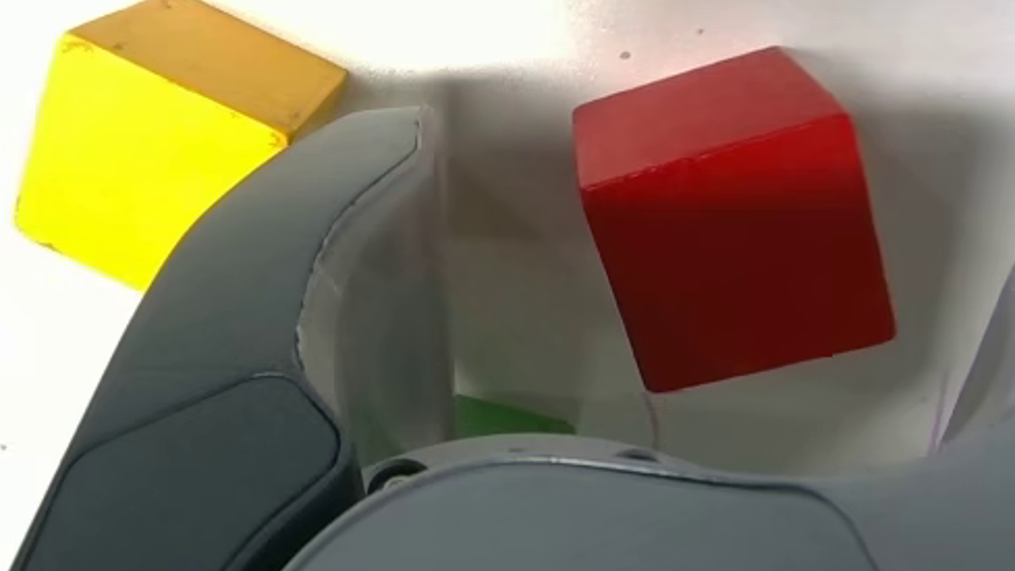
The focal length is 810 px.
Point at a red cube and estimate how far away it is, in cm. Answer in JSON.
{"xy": [725, 256], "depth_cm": 12.5}
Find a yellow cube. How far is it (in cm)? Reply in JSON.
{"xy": [165, 129], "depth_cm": 13.0}
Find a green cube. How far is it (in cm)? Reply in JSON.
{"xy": [507, 414], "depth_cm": 18.9}
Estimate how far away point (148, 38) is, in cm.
13.7
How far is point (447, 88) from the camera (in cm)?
16.1
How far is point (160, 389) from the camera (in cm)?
7.5
